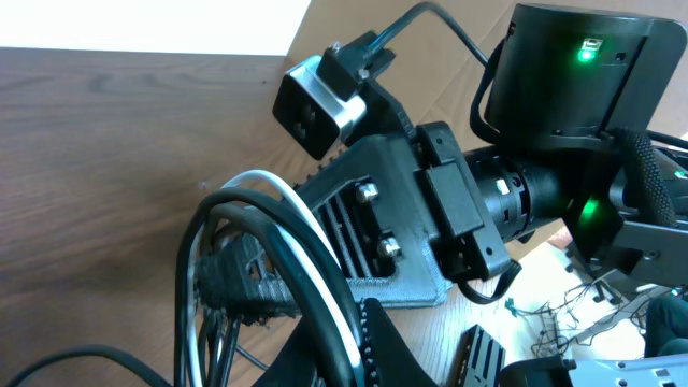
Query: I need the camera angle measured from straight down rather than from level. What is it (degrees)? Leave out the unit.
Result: 58
